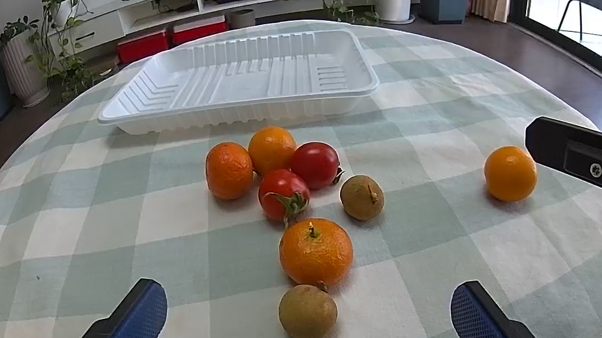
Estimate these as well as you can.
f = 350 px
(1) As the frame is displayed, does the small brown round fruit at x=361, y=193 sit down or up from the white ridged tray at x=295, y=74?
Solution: down
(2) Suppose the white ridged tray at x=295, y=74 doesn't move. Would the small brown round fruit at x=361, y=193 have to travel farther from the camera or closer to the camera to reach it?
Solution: farther
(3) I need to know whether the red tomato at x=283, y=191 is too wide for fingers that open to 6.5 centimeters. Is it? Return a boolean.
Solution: false
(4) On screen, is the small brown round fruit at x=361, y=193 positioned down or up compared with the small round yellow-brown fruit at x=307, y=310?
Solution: up
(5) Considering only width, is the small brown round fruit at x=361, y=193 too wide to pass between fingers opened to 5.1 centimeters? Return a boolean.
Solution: false
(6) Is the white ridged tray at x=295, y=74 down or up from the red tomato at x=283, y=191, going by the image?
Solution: up
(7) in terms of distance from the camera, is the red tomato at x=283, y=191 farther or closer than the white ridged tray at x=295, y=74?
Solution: closer
